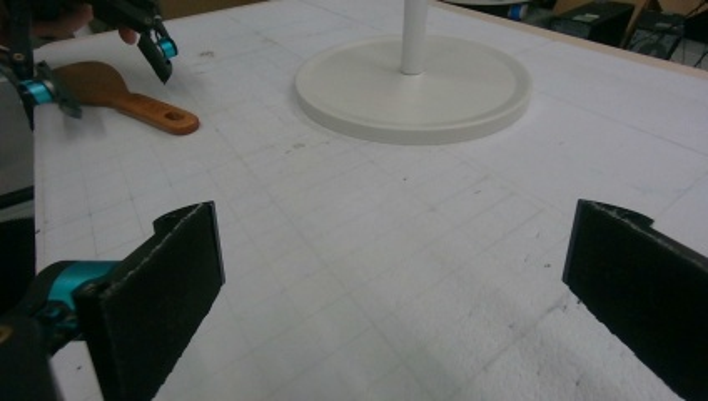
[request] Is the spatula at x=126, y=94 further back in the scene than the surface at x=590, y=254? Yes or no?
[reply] Yes.
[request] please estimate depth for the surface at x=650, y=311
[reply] 69 millimetres.
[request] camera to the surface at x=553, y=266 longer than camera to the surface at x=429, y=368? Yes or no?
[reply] Yes.
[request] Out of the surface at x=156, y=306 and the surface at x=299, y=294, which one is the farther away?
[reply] The surface at x=299, y=294.
